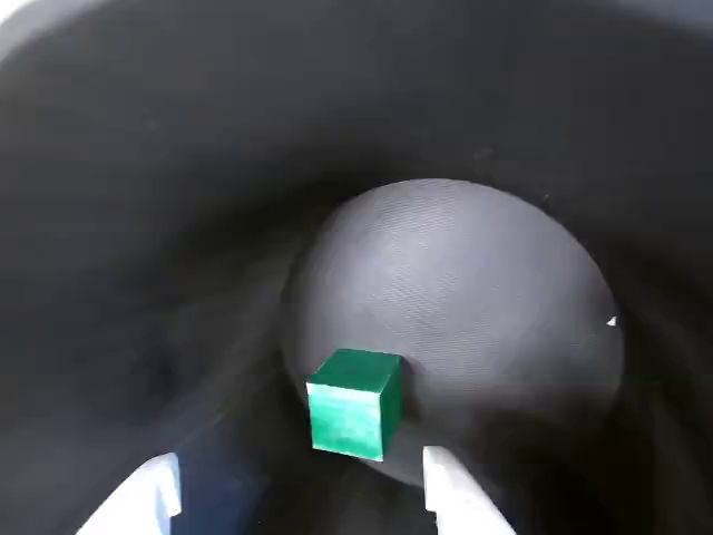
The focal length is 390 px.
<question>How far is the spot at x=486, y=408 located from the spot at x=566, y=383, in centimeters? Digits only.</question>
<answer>2.4</answer>
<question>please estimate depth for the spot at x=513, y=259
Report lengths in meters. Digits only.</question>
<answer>0.106</answer>
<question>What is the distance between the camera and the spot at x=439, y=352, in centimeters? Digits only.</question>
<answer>12.1</answer>
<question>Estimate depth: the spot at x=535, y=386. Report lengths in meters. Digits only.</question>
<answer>0.115</answer>
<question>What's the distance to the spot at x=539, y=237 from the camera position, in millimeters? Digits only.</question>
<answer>102</answer>
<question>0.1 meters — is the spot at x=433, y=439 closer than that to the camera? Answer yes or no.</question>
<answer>No</answer>
